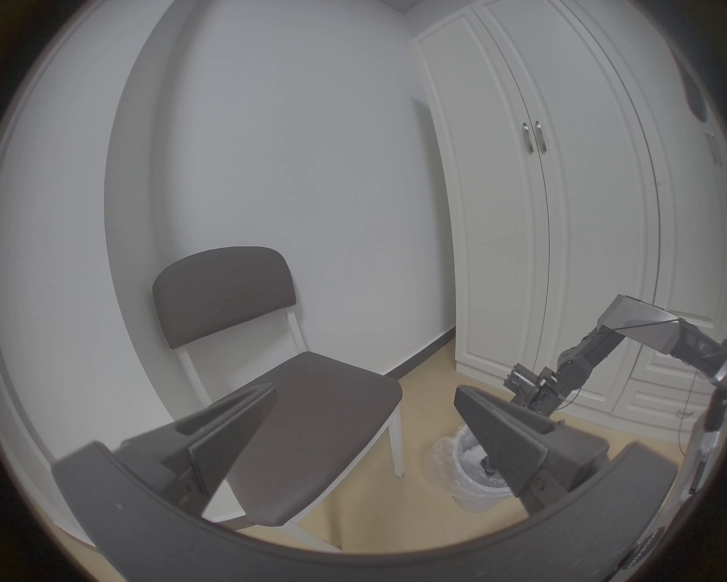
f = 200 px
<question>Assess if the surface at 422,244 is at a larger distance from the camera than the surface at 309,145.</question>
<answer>Yes</answer>
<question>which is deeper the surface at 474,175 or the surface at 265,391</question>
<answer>The surface at 474,175</answer>
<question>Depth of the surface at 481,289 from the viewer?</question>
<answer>761 millimeters</answer>
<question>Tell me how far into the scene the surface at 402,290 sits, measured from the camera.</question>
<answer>960 millimeters</answer>
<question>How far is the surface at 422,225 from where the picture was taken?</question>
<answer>996 millimeters</answer>
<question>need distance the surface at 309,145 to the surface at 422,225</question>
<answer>671 millimeters</answer>
